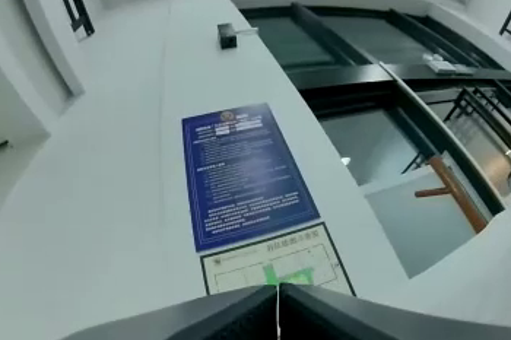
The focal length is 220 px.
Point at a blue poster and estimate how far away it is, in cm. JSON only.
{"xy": [247, 190], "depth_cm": 55.4}
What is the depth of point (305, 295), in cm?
9.4
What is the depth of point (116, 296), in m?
0.396
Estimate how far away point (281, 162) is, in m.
0.610
